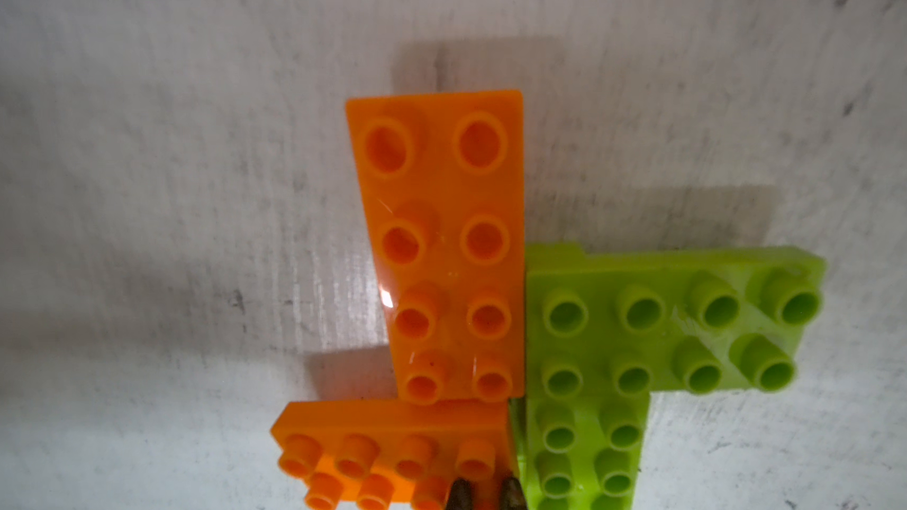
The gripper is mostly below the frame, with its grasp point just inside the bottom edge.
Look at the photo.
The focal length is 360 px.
(1) which way to nudge the arm for the orange brick at (x=416, y=211), left or right
Solution: left
(2) For the TCP to reach the small green brick at (x=638, y=324), what translation is needed in the TCP frame? [centimeters] Leave out the unit. Count right and up and forward as positive.
Solution: +3.3, +5.0, +0.4
(3) What advance is still needed to bring the fingertips level with the orange brick at (x=416, y=211)? [centimeters] Leave out the unit.
Solution: 0.8
